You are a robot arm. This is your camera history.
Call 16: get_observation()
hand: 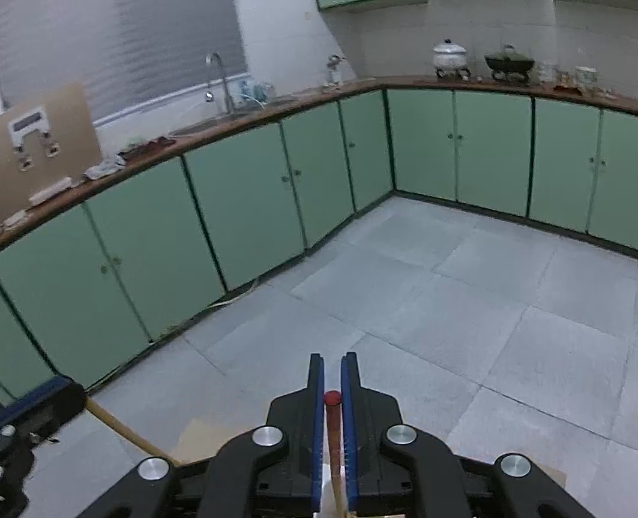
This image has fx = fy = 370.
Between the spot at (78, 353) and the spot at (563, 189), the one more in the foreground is the spot at (78, 353).
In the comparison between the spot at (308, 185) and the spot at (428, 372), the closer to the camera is the spot at (428, 372).
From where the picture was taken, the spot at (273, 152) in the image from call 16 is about 1.65 m away.
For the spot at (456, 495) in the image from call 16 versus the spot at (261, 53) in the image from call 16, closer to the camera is the spot at (456, 495) in the image from call 16.
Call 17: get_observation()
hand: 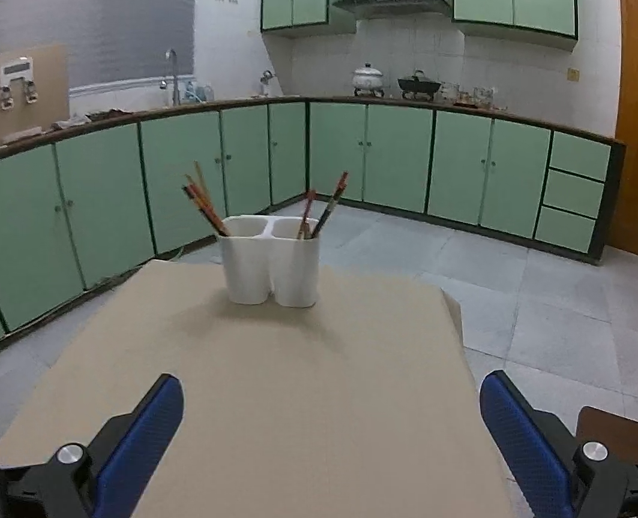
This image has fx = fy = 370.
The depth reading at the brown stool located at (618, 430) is 0.57 m.
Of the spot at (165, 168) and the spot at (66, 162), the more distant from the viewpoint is the spot at (165, 168).
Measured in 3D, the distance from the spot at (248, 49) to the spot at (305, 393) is 2.87 m.
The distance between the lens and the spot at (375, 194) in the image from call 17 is 2.52 m.
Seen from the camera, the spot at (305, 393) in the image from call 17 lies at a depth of 0.41 m.
